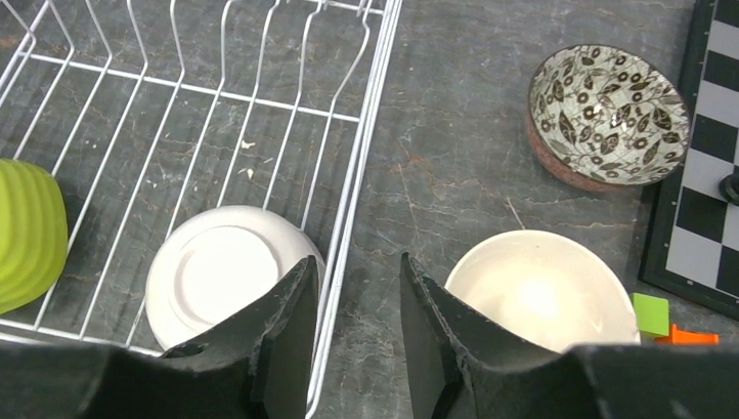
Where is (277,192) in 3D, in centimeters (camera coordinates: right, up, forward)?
(-7.0, 1.3, 33.8)

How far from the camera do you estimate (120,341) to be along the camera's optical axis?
293 millimetres

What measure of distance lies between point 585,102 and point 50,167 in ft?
1.40

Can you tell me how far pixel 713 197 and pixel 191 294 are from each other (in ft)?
1.23

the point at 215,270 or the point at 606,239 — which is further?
the point at 606,239

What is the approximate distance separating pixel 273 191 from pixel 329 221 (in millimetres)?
49

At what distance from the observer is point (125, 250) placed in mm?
315

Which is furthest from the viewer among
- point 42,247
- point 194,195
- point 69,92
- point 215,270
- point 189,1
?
point 189,1

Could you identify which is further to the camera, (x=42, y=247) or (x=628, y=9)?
(x=628, y=9)

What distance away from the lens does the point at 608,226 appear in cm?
34.5

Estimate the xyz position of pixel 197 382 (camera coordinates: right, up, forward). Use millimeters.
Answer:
(-17, -17, 44)

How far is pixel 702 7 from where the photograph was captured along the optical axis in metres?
0.41

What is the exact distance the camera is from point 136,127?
0.35 m

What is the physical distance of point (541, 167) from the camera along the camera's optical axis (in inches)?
14.18

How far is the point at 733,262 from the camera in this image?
31.9cm

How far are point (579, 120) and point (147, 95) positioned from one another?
0.35 meters

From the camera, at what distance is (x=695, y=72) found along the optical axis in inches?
14.96

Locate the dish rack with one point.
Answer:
(372, 123)
